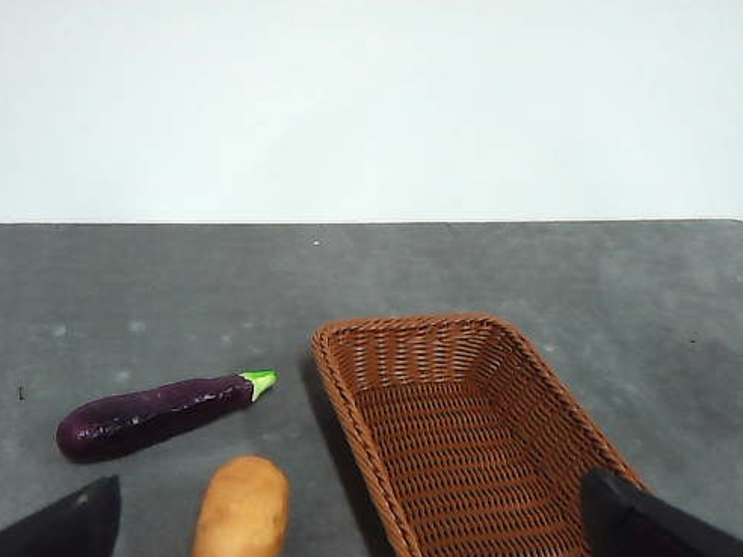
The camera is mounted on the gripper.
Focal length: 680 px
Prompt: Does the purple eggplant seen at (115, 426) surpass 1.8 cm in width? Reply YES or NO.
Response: YES

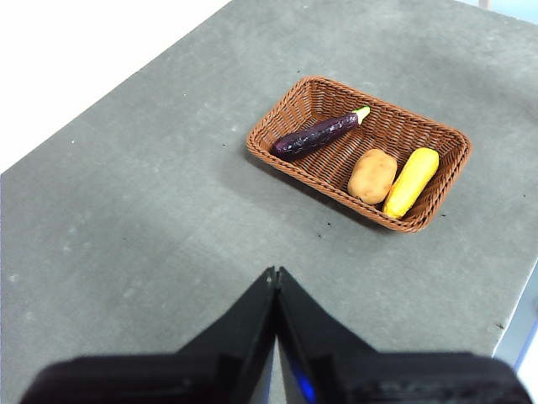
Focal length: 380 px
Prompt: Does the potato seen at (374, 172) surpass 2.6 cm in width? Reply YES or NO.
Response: YES

